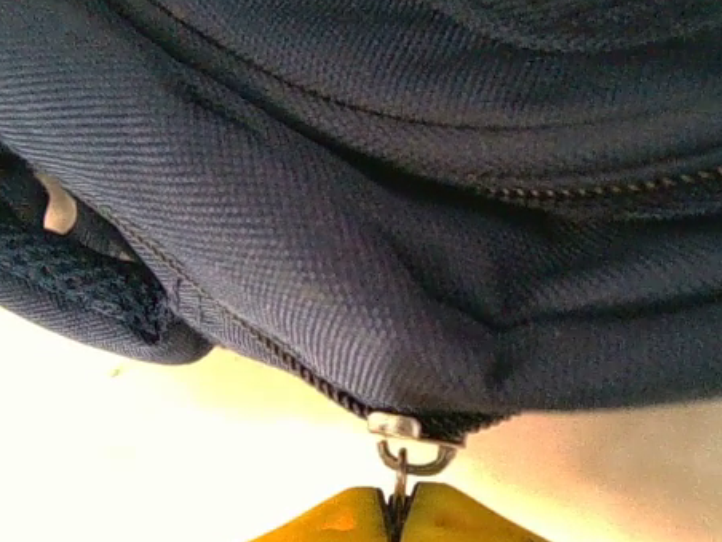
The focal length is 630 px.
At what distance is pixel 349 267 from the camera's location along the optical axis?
0.093 m

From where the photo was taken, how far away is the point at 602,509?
135 mm

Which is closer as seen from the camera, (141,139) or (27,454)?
(141,139)

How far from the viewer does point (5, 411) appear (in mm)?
196

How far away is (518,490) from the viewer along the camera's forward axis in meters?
0.142

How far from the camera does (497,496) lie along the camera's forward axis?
143mm

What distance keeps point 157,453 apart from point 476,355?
11.7cm

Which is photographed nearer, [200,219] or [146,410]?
[200,219]

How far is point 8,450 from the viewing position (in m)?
0.194

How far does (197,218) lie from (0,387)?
0.454ft

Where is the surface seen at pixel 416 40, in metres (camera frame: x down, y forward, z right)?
(-0.034, 0.094, 0.008)

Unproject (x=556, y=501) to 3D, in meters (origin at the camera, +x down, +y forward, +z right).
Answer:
(0.052, 0.139, 0.044)

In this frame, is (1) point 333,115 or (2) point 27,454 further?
(2) point 27,454

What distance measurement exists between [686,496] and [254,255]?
0.344 ft

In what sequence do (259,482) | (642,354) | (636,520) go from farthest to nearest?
(259,482), (636,520), (642,354)

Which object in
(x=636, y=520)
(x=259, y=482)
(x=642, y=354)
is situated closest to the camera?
(x=642, y=354)

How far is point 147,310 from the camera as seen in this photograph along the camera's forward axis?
13.7 centimetres

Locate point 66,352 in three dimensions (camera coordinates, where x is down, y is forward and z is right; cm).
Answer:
(2.4, 19.0, -8.8)

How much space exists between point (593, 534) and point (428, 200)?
0.088 metres

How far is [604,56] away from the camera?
3.45 inches

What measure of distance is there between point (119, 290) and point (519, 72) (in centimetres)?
9.4

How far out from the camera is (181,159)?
0.099 meters
